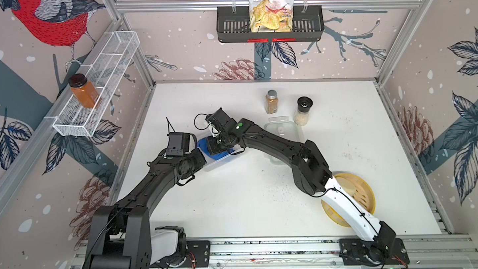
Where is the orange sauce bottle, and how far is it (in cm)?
(83, 91), 67.3 cm
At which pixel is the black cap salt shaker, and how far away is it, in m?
(304, 103), 0.988 m
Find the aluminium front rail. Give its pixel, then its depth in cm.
(465, 248), 76.5 cm
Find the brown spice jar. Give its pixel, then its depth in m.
(271, 100), 1.040 m
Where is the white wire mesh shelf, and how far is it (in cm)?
(104, 67), 85.3 cm
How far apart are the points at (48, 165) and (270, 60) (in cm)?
92.4
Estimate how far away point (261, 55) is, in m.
1.182
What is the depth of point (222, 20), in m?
0.960
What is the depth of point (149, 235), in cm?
45.2
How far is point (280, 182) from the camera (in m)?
0.898
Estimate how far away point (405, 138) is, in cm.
107.1
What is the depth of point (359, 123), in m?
1.073
